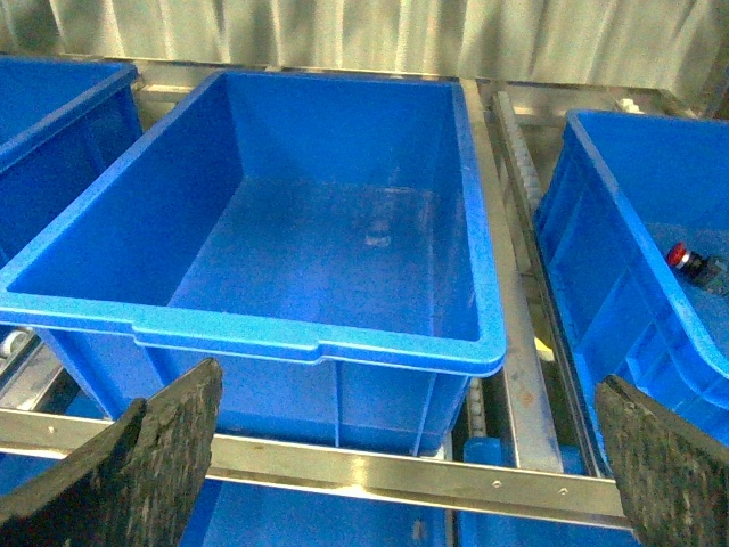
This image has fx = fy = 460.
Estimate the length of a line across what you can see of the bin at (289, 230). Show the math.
Physical size ≈ 35.6 cm
Edge pixels: (26, 247), (493, 271)
Size in pixels = √((493 − 26)² + (271 − 247)²) = 468 px
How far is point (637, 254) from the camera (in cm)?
39.1
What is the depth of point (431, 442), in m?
0.394
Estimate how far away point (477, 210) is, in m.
0.419
